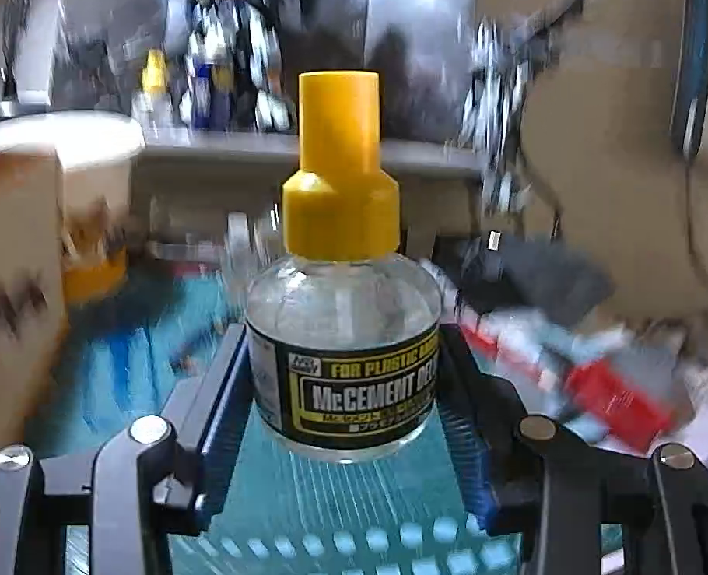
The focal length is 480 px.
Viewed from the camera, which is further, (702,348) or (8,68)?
(702,348)

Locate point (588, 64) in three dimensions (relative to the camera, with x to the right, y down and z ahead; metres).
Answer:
(0.406, -0.365, 0.686)

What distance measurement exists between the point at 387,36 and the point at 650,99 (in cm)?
53.8

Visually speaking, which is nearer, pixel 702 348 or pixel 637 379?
pixel 637 379

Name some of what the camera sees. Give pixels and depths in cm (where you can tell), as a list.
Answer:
- clear glass cement bottle [345,316]
- green cutting mat [348,541]: 22.0 cm

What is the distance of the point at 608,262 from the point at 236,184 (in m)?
0.704

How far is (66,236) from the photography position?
13.95 inches

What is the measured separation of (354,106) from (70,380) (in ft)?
1.013

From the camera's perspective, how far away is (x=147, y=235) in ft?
1.784

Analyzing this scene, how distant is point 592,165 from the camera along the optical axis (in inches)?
29.91

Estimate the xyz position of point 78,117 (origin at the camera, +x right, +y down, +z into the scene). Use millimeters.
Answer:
(-291, -169, 423)

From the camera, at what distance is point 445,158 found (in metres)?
0.549

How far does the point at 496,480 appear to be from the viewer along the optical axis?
0.235ft

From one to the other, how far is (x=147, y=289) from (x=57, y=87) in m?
0.267

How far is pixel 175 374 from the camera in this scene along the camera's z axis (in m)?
0.330

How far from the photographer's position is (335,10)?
58.0 cm

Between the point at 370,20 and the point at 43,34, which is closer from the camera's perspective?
the point at 43,34

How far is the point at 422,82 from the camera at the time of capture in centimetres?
58.5
